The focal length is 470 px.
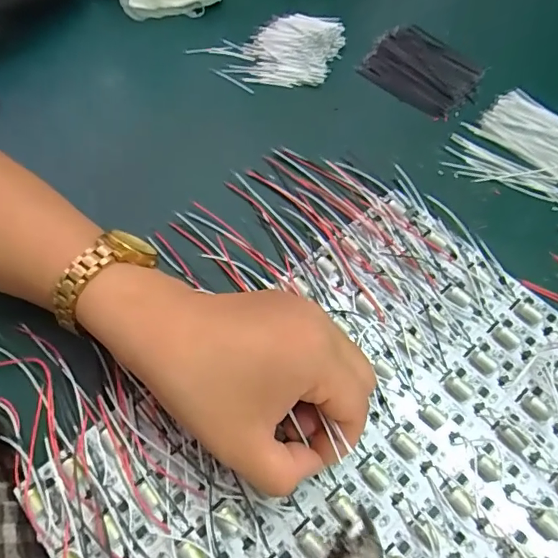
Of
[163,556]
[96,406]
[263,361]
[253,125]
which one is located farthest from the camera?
[253,125]

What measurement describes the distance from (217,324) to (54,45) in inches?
13.70

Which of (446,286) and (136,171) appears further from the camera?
(136,171)

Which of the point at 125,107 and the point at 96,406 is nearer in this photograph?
the point at 96,406

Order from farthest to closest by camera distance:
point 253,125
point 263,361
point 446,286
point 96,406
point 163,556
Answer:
point 253,125, point 446,286, point 96,406, point 163,556, point 263,361

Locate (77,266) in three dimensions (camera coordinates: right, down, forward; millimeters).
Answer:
(-94, -6, 218)

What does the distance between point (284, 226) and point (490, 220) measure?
0.457 feet

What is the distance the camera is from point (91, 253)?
22.1cm

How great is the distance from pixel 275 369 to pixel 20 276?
139 mm

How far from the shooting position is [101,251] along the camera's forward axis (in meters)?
0.222

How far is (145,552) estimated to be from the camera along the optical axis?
222mm

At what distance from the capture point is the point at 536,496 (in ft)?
0.762

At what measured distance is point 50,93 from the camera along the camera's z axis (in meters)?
0.402

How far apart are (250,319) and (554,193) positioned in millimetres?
247

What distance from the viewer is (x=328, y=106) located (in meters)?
0.372

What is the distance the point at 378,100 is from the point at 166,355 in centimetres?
27.6

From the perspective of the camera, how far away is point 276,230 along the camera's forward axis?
0.310 meters

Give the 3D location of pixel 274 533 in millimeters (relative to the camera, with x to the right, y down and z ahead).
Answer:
(-2, 122, 225)

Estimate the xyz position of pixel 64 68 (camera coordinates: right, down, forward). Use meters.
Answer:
(-0.185, -0.182, 0.406)

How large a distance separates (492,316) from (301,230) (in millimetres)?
128

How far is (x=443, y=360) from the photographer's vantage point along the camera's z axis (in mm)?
267

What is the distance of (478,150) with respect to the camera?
0.345 metres
